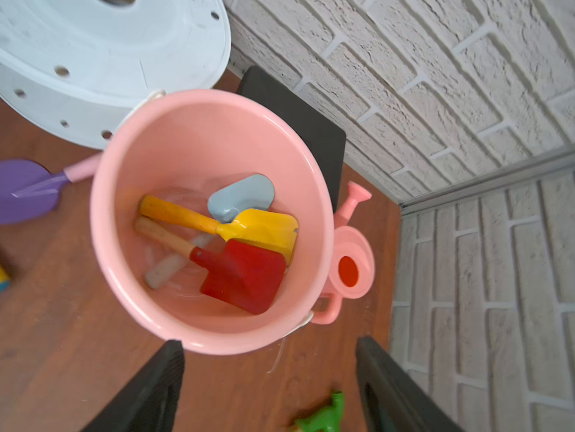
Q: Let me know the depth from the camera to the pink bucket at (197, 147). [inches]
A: 10.9 inches
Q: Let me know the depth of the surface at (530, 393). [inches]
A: 15.0 inches
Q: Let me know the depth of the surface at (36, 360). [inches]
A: 9.6 inches
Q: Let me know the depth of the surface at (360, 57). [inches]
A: 17.2 inches
